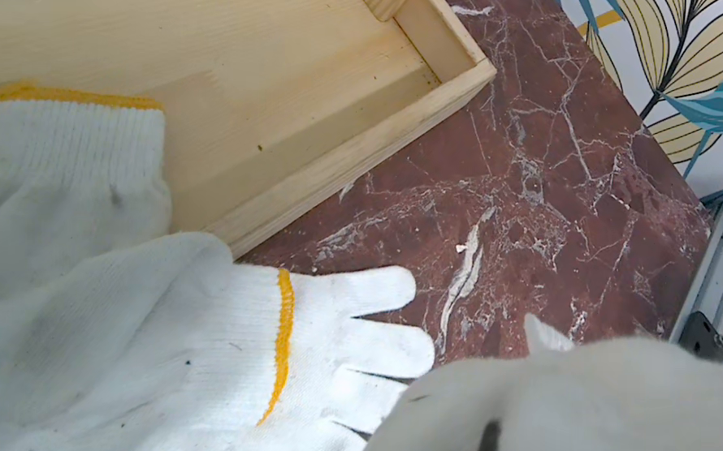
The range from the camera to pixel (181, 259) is 0.277m.
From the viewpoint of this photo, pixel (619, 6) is 0.629m away.
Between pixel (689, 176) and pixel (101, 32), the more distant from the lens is pixel (689, 176).
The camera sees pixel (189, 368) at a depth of 0.296m.
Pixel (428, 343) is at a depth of 0.386m.
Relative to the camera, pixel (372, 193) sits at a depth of 0.418m.
